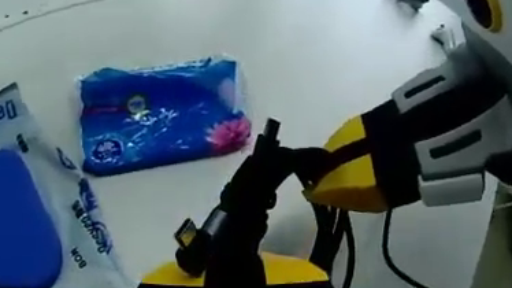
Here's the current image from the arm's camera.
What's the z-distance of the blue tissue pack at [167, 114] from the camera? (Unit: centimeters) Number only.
22.3
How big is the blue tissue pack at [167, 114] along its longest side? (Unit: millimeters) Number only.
128
